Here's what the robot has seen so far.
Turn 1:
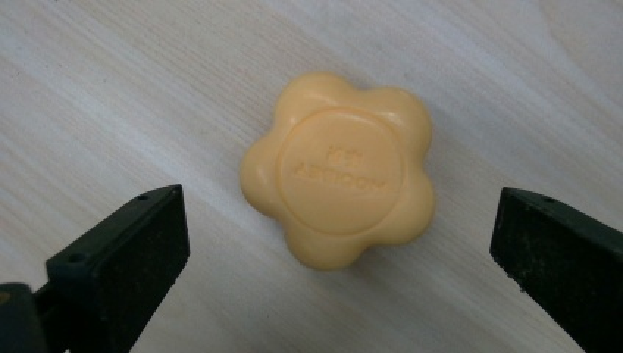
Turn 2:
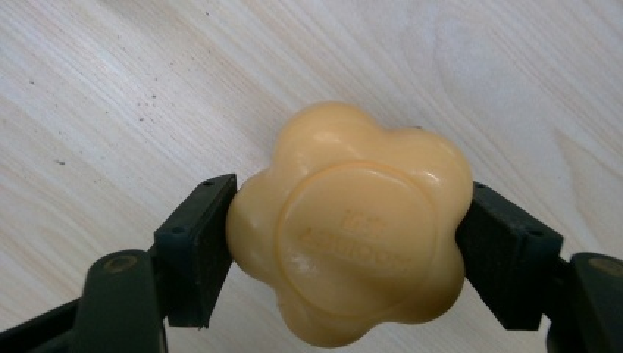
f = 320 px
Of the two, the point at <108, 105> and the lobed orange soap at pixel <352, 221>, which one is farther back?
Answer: The point at <108, 105> is further.
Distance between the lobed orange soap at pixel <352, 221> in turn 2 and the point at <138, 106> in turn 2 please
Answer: Close to 12.1 cm.
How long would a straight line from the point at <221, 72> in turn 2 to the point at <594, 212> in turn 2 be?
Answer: 17.7 cm or so.
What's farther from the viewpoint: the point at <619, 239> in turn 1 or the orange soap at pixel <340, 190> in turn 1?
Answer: Looks like the orange soap at pixel <340, 190> in turn 1.
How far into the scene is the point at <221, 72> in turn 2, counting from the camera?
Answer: Depth: 13.9 cm.
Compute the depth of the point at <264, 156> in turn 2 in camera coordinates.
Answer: That's 14.5 cm.
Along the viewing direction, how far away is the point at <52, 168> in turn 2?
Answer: Looks like 15.1 cm.
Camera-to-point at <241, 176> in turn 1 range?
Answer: I'd estimate 10.4 cm.
